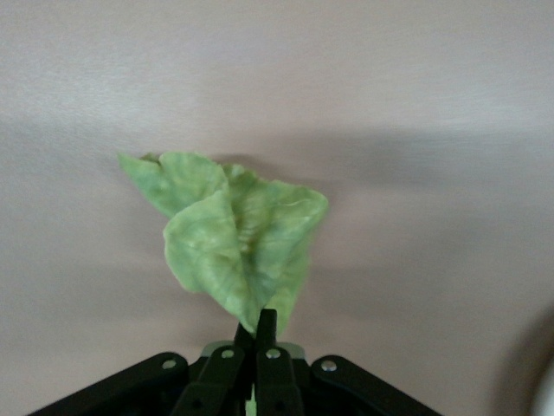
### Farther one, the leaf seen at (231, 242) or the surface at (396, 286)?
The surface at (396, 286)

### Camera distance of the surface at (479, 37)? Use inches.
7.0 in

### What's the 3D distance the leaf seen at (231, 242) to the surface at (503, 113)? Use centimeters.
16.9 cm

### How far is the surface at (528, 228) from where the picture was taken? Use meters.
0.205 m

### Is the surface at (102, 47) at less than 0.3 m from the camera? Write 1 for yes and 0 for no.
1

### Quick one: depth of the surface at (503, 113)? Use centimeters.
18.8 cm

